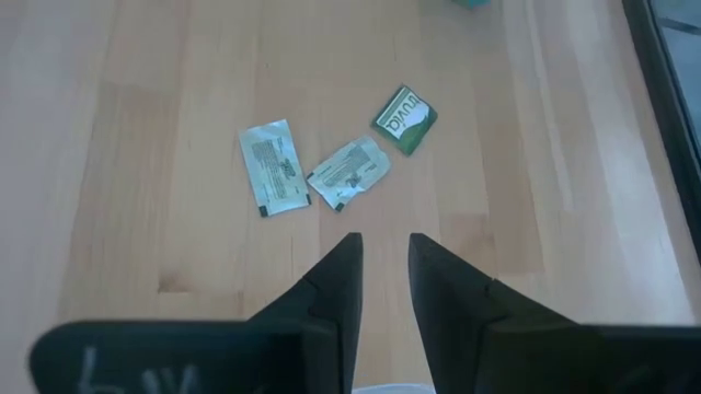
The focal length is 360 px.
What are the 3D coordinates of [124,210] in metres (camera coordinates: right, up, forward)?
(-0.132, -0.008, 0.206)

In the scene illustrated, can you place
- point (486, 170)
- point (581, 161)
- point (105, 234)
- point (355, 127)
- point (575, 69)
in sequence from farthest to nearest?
point (575, 69) > point (581, 161) > point (486, 170) > point (355, 127) > point (105, 234)

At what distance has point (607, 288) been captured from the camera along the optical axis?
11.96 inches

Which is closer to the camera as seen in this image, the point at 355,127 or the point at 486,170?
the point at 355,127

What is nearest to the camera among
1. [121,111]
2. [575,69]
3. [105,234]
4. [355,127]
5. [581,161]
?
[105,234]

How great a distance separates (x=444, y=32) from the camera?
326 mm

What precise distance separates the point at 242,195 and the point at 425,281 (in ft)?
0.551

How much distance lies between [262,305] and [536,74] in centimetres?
33.1

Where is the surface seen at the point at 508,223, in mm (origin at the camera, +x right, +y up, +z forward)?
(130, -22, 290)

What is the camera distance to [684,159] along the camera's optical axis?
0.367 metres

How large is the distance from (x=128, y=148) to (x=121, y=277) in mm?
78

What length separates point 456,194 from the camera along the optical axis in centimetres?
28.1

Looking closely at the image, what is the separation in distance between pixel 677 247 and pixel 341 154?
348 millimetres

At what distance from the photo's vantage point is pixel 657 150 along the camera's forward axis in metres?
0.375

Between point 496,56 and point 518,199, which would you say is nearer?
point 518,199

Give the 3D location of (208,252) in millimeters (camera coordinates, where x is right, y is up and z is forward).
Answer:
(-85, -34, 214)

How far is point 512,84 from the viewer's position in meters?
0.335

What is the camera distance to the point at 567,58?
14.65 inches

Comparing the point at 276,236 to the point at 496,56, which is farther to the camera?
the point at 496,56

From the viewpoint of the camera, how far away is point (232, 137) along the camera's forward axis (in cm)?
23.8

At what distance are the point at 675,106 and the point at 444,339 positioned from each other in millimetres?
461

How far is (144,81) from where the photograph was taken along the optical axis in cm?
22.9

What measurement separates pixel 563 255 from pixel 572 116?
0.144 metres
